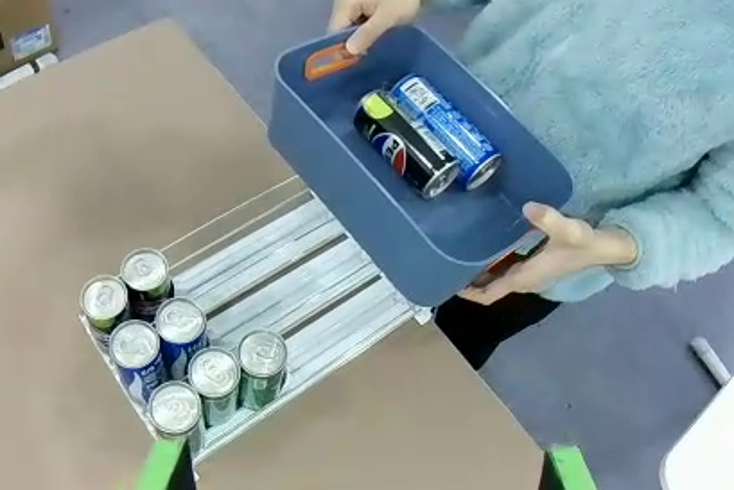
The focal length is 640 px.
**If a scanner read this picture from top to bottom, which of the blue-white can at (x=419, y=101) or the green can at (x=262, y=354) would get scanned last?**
the green can

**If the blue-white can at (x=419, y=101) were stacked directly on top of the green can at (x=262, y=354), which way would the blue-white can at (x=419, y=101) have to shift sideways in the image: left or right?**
left

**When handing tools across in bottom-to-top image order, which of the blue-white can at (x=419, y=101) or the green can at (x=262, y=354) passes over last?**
the blue-white can

